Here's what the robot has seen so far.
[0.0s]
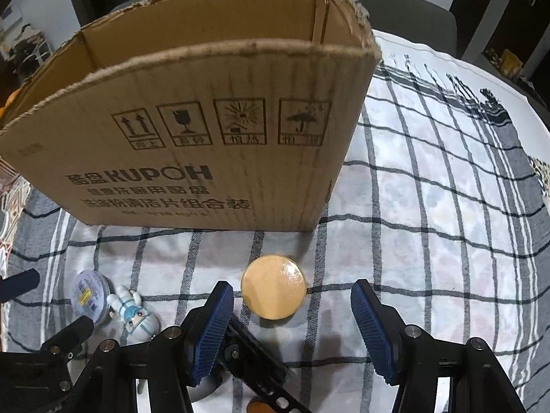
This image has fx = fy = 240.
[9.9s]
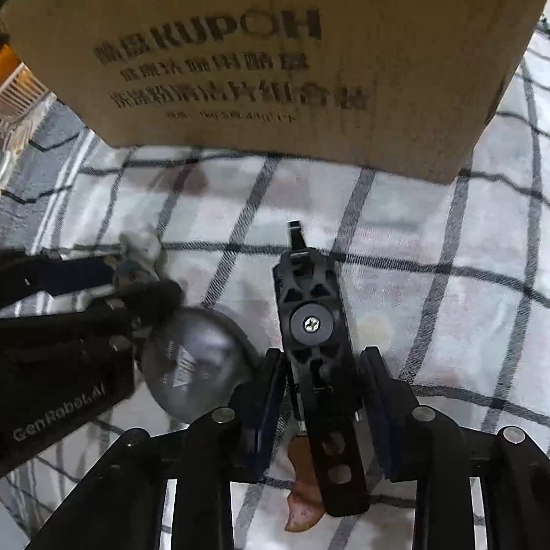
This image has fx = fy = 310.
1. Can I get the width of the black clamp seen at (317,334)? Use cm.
2.4
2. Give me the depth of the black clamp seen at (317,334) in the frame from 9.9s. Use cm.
10.4
